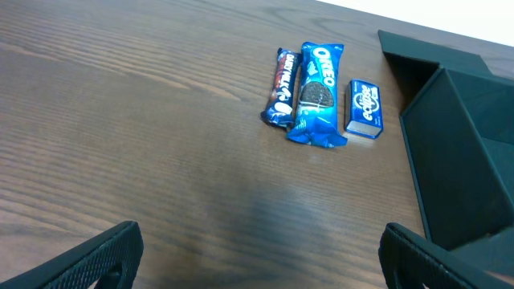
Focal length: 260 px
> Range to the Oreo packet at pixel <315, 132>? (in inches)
approximately 10.3 inches
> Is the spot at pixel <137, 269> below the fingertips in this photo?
yes
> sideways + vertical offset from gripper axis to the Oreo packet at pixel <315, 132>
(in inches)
right by 2.2 inches, down by 1.2 inches
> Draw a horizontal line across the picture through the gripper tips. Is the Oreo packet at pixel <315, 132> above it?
yes
